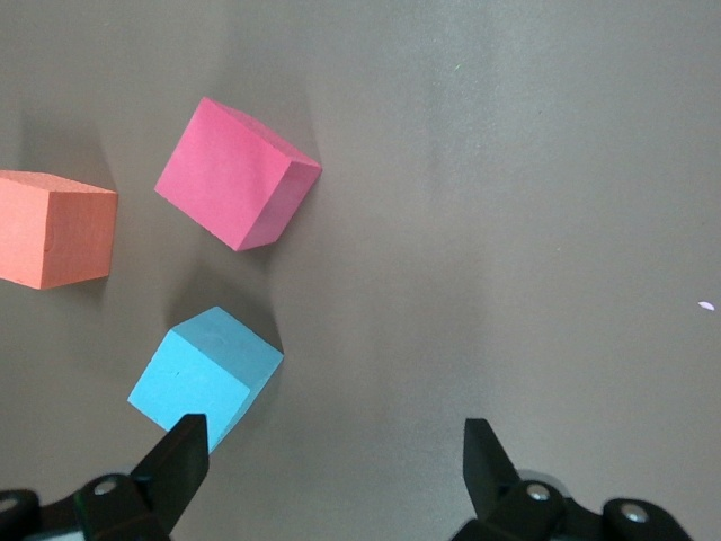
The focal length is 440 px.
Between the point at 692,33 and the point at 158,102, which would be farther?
the point at 158,102

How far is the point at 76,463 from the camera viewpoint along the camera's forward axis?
1.170ft

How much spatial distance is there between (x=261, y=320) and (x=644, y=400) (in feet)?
0.850

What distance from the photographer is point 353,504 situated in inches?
12.68

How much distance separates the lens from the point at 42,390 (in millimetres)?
350

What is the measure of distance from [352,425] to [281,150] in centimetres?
19.4

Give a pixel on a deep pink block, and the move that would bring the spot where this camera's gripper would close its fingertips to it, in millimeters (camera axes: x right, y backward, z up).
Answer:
(238,171), offset (-57, -69, 118)

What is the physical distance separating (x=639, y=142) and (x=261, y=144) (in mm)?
217

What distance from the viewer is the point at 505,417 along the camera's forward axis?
0.293 metres

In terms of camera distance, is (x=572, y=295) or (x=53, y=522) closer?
(x=53, y=522)

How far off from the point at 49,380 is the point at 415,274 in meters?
0.305

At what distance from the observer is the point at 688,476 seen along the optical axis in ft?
0.921

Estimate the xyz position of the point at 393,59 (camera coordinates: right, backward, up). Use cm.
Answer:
(1.8, -26.8, 13.3)

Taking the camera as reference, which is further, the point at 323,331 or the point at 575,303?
the point at 323,331

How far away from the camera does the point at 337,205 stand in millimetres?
288

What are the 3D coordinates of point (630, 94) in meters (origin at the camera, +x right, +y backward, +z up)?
(0.154, -0.251, 0.105)

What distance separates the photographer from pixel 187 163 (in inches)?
9.34

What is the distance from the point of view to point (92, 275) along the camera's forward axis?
0.309m
